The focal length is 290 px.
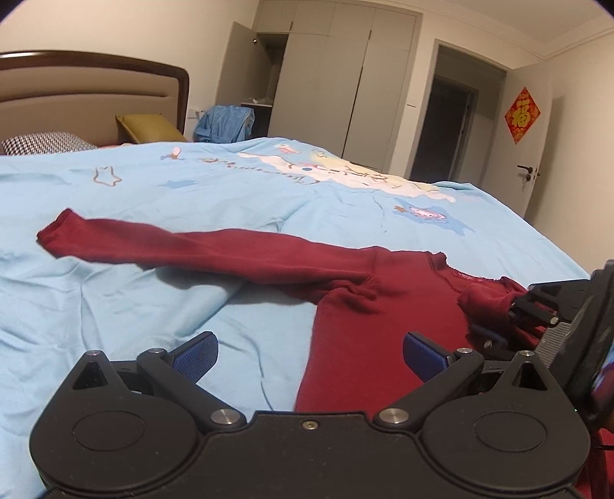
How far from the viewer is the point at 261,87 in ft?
10.028

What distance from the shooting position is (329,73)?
246.1 centimetres

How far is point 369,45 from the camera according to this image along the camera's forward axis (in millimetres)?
2256

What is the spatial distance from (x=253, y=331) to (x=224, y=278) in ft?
0.221

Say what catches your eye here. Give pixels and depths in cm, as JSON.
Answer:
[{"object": "light blue bedsheet", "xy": [134, 307], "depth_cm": 19.9}, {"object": "outstretched sleeve", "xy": [199, 249], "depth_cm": 28.4}]

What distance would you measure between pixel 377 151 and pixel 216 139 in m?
1.562

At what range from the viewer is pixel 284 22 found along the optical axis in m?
2.329

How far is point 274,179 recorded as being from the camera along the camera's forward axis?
2.633ft

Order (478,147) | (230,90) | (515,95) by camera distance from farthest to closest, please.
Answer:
1. (478,147)
2. (230,90)
3. (515,95)

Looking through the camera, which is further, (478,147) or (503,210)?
(478,147)

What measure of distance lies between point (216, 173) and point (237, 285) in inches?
23.38

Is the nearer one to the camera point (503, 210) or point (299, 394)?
point (299, 394)

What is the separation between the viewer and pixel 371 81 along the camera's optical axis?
2408 mm

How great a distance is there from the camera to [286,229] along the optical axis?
449 millimetres

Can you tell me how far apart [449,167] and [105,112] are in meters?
4.400

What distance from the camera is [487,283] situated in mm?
413

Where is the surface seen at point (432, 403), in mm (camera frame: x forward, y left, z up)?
(64, -31, -37)

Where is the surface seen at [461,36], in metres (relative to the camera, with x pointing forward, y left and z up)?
(1.961, -1.514, 2.310)
